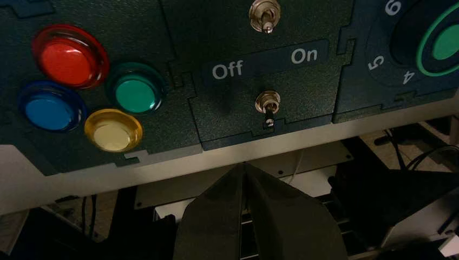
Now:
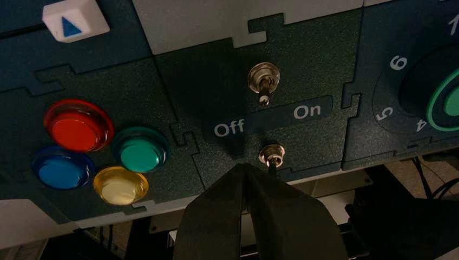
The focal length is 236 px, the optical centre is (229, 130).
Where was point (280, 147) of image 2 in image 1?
[276, 94]
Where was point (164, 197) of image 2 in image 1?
[158, 147]
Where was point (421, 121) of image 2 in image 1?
[408, 73]
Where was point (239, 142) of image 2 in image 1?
[236, 86]
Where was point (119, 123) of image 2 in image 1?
[114, 57]
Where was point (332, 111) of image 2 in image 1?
[328, 57]
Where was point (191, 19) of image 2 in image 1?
out of view
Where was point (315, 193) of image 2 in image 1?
[301, 165]
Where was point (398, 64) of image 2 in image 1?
[392, 9]
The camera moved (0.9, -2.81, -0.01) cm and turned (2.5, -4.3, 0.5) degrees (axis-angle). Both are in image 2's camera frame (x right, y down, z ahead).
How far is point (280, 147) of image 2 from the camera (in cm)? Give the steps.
In image 1: (276, 94)
Lens distortion: small
Corrected for the turn = (276, 94) rotated by (-2.5, 4.3, -0.5) degrees = (294, 103)
Parallax in y = 103 - 147 = -44 px
Pixels from centre = 103 - 130 = -27 px
Depth = (focal length * move down - pixels from centre * move ahead) / parallax = (236 * (-2.81) - (-27) * (-0.01)) / (-44) = (-663.16 - 0.27) / (-44) = -663.43 / (-44) = 15.1 cm
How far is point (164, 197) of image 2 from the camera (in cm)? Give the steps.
In image 1: (158, 147)
Lens distortion: small
Corrected for the turn = (158, 147) rotated by (-2.5, 4.3, -0.5) degrees = (177, 157)
Parallax in y = 157 - 197 = -40 px
Pixels from centre = 157 - 130 = 27 px
Depth = (focal length * move down - pixels from centre * move ahead) / parallax = (236 * (-2.81) - 27 * (-0.01)) / (-40) = (-663.16 - (-0.27)) / (-40) = -662.89 / (-40) = 16.6 cm
